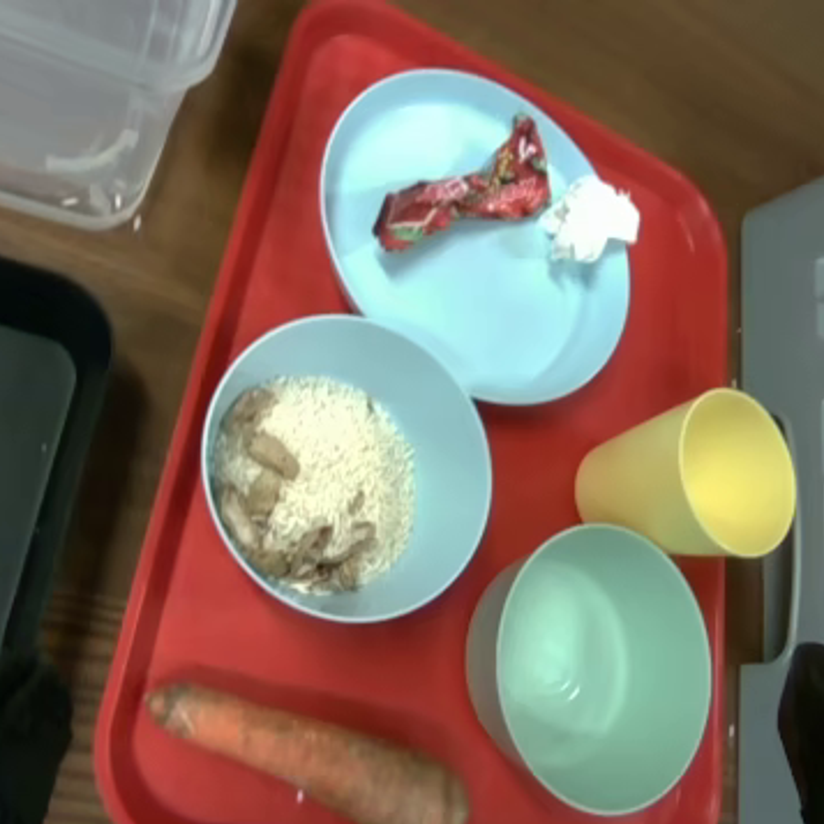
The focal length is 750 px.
- Suppose a gust pushed the carrot at (x=379, y=783) leftward in the camera's view. Would that bring it nearer to the cup at (x=661, y=485) side to side?
- no
- For a person facing the camera, which one is on their right, the cup at (x=661, y=485) or the carrot at (x=379, y=783)?
- the carrot
- If you scatter-plot the objects' pixel coordinates on matplotlib's default y-up axes without inverting them, which of the cup at (x=661, y=485) or the carrot at (x=379, y=783) is plotted lower?
- the cup
